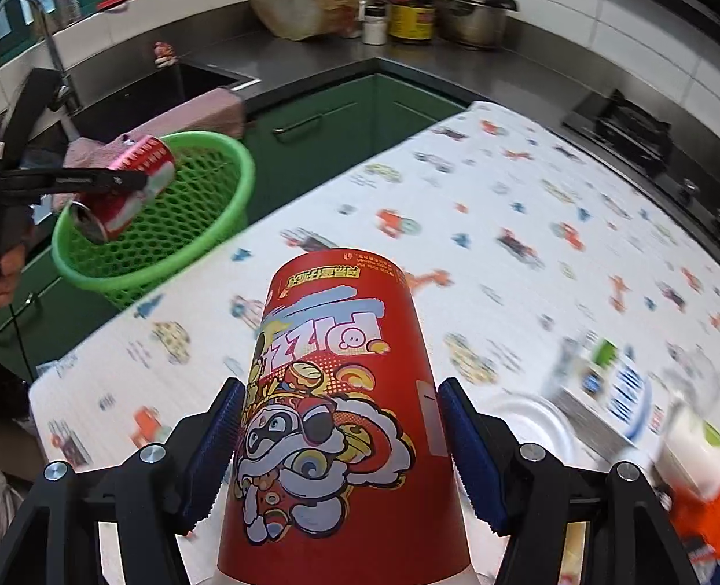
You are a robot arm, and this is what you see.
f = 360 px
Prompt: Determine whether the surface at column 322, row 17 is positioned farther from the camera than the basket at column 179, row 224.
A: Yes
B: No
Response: A

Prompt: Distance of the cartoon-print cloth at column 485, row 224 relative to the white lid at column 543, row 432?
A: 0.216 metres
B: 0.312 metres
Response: A

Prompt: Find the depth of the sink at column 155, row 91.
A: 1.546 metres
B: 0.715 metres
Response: B

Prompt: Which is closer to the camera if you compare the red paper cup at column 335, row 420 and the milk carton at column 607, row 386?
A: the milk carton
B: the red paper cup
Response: B

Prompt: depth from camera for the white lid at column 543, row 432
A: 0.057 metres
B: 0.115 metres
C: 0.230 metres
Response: C

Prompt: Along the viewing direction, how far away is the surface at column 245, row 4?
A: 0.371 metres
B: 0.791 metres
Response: B

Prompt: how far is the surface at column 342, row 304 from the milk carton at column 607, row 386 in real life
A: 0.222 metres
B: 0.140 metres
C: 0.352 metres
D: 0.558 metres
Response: A

